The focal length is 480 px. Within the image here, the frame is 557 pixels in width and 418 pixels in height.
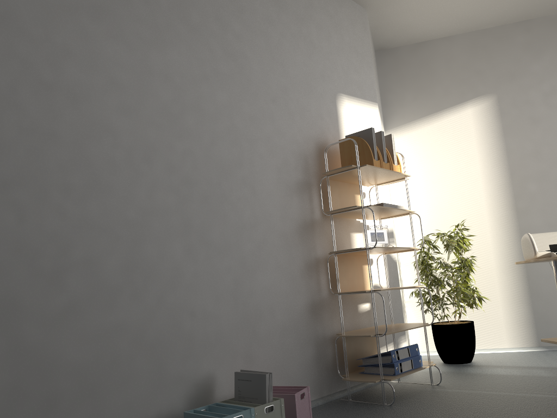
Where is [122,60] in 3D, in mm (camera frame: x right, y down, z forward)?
(-733, -699, 2268)

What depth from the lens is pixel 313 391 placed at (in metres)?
2.82

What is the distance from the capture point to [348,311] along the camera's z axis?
10.5ft

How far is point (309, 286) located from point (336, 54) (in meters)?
1.81

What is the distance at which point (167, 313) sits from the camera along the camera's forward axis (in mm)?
2207

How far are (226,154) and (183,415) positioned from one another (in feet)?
4.33

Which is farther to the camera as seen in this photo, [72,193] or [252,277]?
[252,277]

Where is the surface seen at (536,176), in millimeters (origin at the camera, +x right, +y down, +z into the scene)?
(2310, -295, 4318)

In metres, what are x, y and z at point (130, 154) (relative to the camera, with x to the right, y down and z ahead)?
(-0.68, -0.25, 2.21)

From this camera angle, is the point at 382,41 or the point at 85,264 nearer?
the point at 85,264

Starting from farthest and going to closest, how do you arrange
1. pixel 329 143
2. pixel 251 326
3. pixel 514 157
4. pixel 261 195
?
pixel 514 157
pixel 329 143
pixel 261 195
pixel 251 326

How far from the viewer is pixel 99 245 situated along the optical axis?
203cm

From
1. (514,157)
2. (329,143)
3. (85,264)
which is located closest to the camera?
(85,264)

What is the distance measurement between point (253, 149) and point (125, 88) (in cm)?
83

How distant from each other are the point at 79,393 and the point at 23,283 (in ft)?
1.56

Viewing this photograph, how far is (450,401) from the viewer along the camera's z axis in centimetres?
264

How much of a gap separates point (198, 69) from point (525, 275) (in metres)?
3.34

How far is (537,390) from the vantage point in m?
2.74

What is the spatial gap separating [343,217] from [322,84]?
0.97 metres

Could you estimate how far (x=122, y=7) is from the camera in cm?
232

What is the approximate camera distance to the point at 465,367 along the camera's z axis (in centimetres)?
362

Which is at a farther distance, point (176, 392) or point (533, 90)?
point (533, 90)

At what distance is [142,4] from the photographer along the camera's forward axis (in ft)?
7.91
